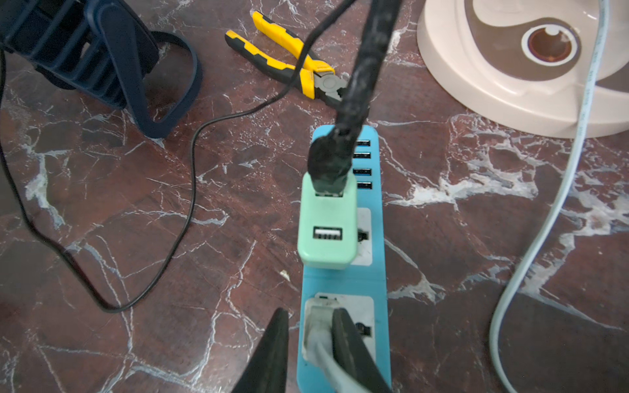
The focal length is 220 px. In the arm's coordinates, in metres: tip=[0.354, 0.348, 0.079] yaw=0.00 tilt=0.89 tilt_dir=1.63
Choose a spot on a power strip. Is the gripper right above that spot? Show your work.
Power strip: at (343, 282)
Going straight down, the gripper lands at: (310, 319)
Error right in the image ≈ 0.017 m
Error up in the image ≈ 0.016 m
Image right, in the arm's axes = (cos(yaw), sin(yaw)) = (cos(0.00), sin(0.00)) = (1.000, 0.000)
Image up, in the arm's axes = (-sin(yaw), cos(yaw)) = (0.000, 1.000)
Move = error right × image right + error up × image up = 0.017 × (1.000, 0.000) + 0.016 × (0.000, 1.000) = (0.017, 0.016) m
New position = tip + move = (0.354, 0.348) + (0.017, 0.016) = (0.371, 0.364) m
Distance to move = √(0.017² + 0.016²) = 0.023 m
Lined up (within 0.02 m)? 0.023 ≥ 0.02, so no
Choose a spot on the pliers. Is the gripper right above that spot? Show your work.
Pliers: at (307, 81)
Going straight down, the gripper lands at: (310, 319)
Error right in the image ≈ -0.007 m
Error up in the image ≈ 0.178 m
Image right, in the arm's axes = (cos(yaw), sin(yaw)) = (cos(0.00), sin(0.00)) = (1.000, 0.000)
Image up, in the arm's axes = (-sin(yaw), cos(yaw)) = (0.000, 1.000)
Move = error right × image right + error up × image up = -0.007 × (1.000, 0.000) + 0.178 × (0.000, 1.000) = (-0.007, 0.178) m
New position = tip + move = (0.354, 0.348) + (-0.007, 0.178) = (0.347, 0.526) m
Distance to move = √((-0.007)² + 0.178²) = 0.178 m
Lined up (within 0.02 m)? 0.178 ≥ 0.02, so no
